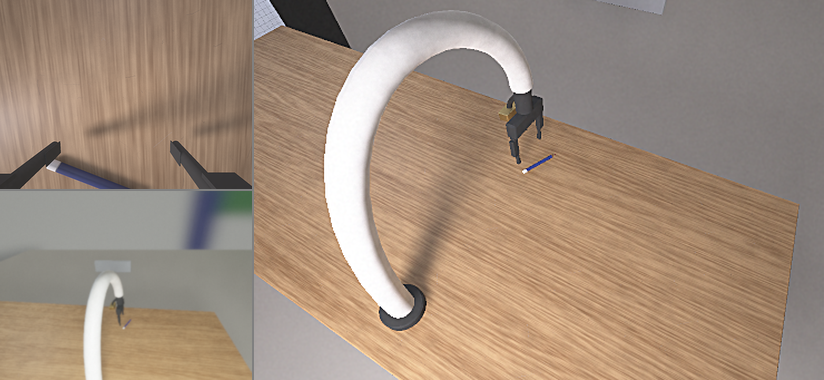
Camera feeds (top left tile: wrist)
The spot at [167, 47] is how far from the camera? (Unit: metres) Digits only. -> 0.102
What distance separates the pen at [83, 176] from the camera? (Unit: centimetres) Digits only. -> 10.8
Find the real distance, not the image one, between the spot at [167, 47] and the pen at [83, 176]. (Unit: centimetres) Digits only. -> 14.9
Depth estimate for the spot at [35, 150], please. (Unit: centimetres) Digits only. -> 11.3
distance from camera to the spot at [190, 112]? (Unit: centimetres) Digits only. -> 10.8
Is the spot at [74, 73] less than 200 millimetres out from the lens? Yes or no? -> yes
